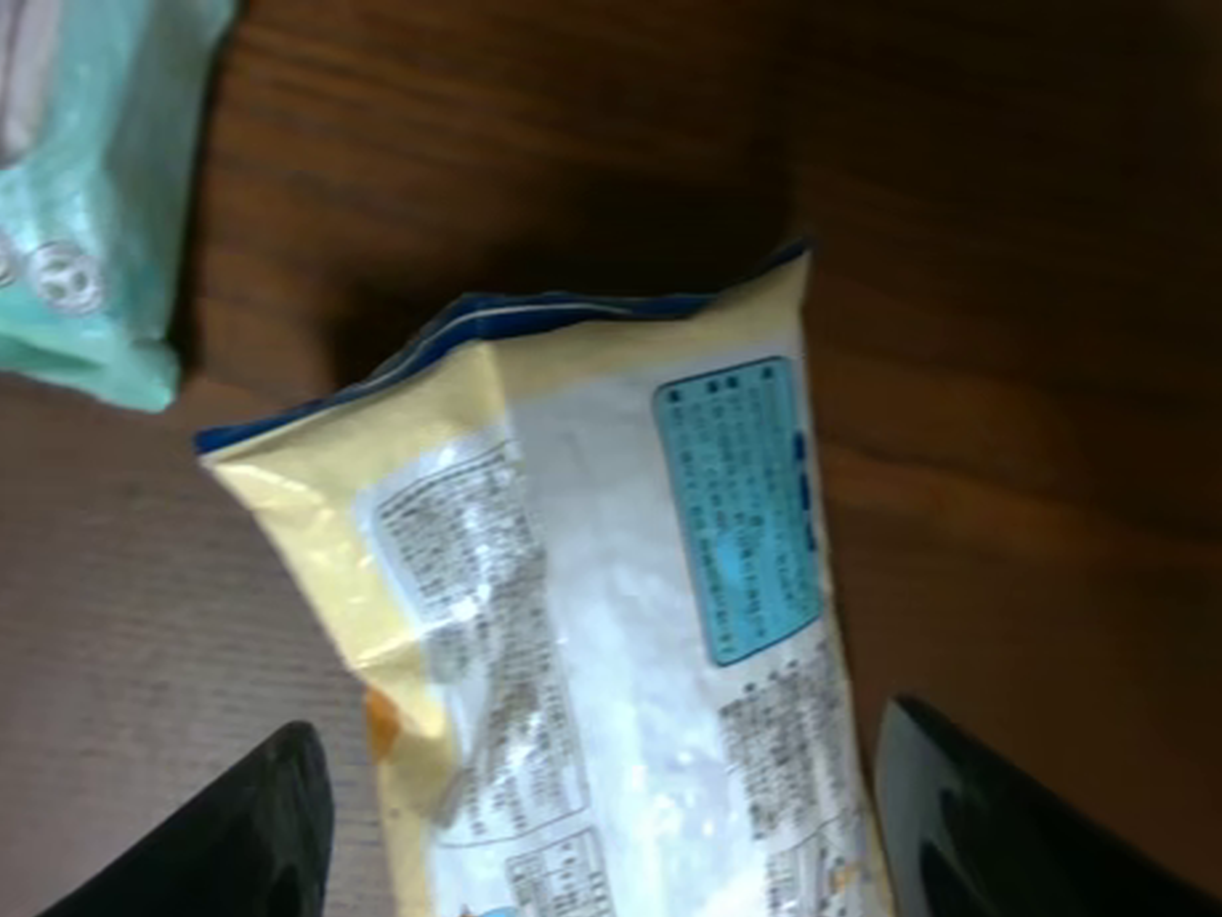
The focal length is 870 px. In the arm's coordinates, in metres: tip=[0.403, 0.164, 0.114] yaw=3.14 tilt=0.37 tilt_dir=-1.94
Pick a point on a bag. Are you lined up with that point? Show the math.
Bag: pixel (532, 506)
Where the gripper would land: (528, 619)
Offset right in the image ~ 0.000 m
Offset up in the image ~ 0.023 m
Image right, in the arm's axes = (cos(yaw), sin(yaw)) = (cos(3.14), sin(3.14)) = (-1.000, 0.002)
Image up, in the arm's axes = (-sin(yaw), cos(yaw)) = (-0.002, -1.000)
Move = offset right * image right + offset up * image up = 0.000 * (-1.000, 0.002) + 0.023 * (-0.002, -1.000) = (0.000, -0.023) m
Goal = tip + move = (0.403, 0.164) + (0.000, -0.023) = (0.403, 0.141) m
Length of the move = sqrt(0.000**2 + (-0.023)**2) = 0.023 m
Lined up (within 0.02 m)? 0.023 >= 0.02, so no
